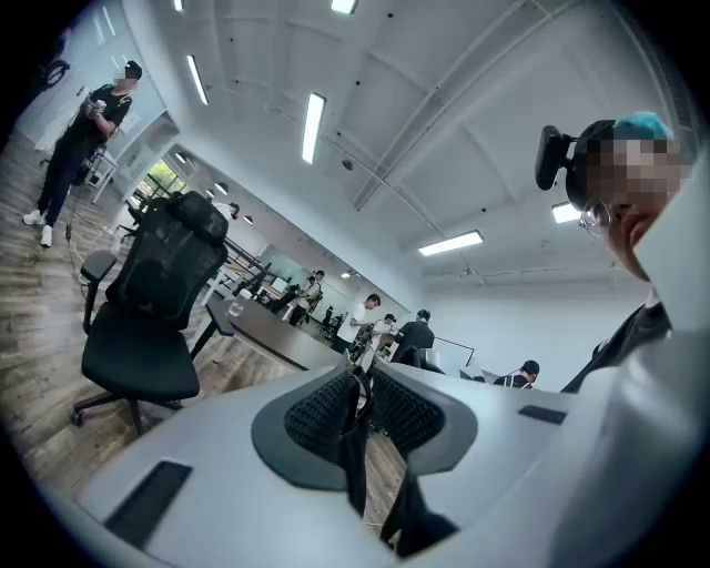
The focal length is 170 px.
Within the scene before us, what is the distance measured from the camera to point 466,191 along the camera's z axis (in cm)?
213.5

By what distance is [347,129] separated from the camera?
2349mm

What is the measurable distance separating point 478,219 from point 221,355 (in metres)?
4.036

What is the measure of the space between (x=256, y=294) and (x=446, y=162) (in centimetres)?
408.3

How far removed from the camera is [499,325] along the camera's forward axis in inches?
94.72

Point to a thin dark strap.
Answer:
(352, 470)

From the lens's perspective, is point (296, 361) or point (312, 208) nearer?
point (296, 361)

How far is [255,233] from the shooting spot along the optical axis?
5.036m

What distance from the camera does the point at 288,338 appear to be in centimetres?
117.1

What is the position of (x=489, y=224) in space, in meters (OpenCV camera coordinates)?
(2.220, -0.974, 2.294)

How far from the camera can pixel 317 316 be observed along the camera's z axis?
5.833 metres

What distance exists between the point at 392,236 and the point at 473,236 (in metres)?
2.447

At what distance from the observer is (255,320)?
107.5 centimetres

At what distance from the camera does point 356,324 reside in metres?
2.722

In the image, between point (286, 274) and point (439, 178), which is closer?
point (439, 178)

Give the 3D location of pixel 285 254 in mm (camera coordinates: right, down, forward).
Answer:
(-2324, -922, 5196)

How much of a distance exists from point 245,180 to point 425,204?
4005 mm

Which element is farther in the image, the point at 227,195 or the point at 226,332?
the point at 227,195
